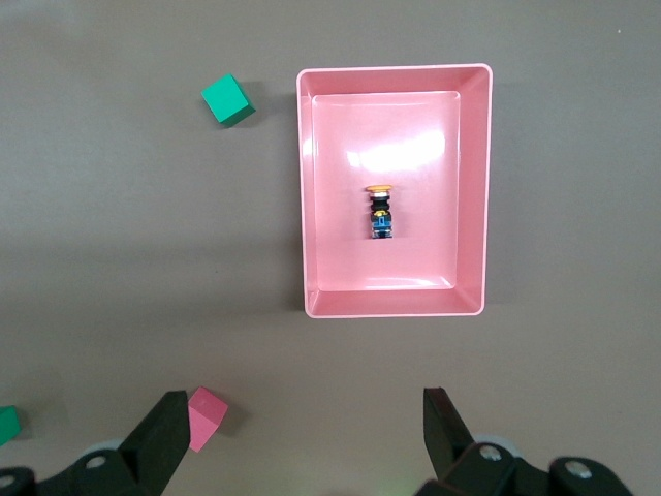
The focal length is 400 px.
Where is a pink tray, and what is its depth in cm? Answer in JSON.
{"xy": [472, 197], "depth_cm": 55.4}
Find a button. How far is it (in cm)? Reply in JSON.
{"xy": [381, 213], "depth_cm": 57.7}
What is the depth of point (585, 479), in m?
0.091
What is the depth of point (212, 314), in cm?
64.9
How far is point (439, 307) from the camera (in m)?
0.558
